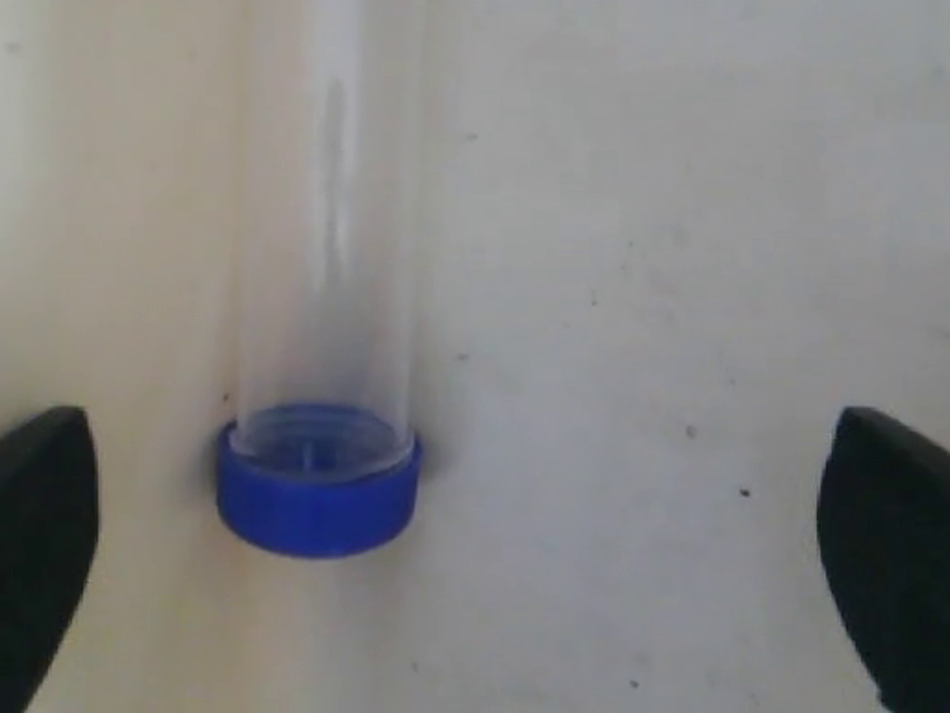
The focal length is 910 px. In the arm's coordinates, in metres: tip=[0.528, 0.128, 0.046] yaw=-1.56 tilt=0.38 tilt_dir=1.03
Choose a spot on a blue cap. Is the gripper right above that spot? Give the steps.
Blue cap: at (291, 517)
Going straight down, the gripper lands at: (530, 384)
Offset right in the image ~ -0.031 m
Offset up in the image ~ -0.017 m
Image right, in the arm's axes = (cos(yaw), sin(yaw)) = (cos(-1.56), sin(-1.56)) = (0.011, -1.000)
Image up, in the arm's axes = (-sin(yaw), cos(yaw)) = (1.000, 0.011)
Move = offset right * image right + offset up * image up = -0.031 * (0.011, -1.000) + (-0.017) * (1.000, 0.011) = (-0.017, 0.031) m
New position = tip + move = (0.528, 0.128) + (-0.017, 0.031) = (0.511, 0.159) m
Distance to move = sqrt((-0.017)**2 + 0.031**2) = 0.035 m
Lined up (within 0.02 m)? 0.035 >= 0.02, so no
